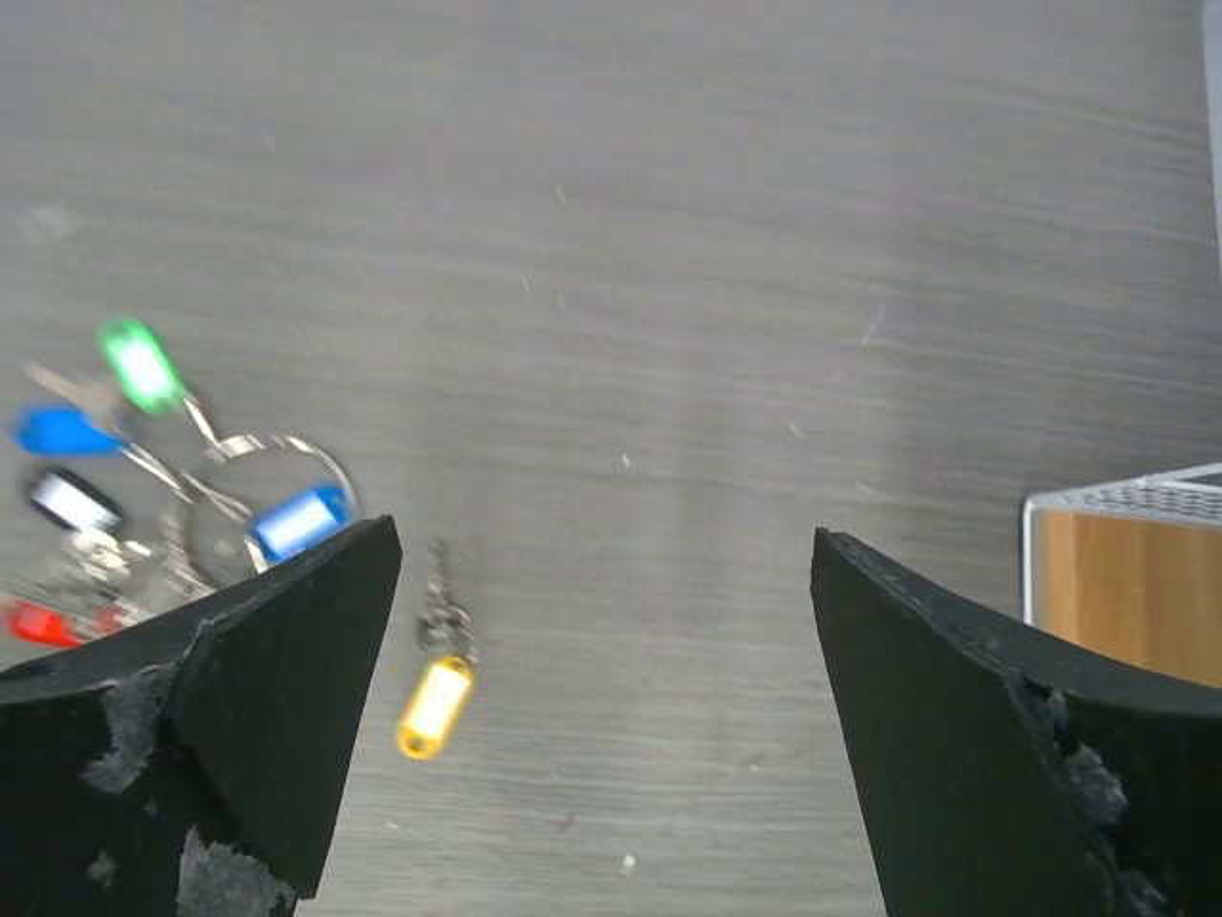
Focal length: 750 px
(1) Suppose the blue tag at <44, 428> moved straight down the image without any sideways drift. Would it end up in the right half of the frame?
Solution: no
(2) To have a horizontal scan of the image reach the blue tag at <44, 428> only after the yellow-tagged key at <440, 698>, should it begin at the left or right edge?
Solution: right
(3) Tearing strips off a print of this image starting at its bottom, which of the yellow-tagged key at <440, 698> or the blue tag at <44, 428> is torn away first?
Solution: the yellow-tagged key
